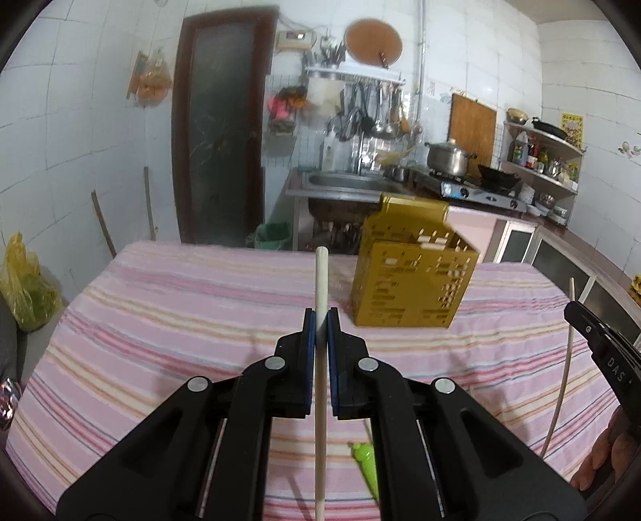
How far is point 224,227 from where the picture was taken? Around 164.9 centimeters.
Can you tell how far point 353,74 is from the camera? Roughly 115.1 centimeters from the viewpoint.
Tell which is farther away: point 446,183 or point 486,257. Point 486,257 is farther.
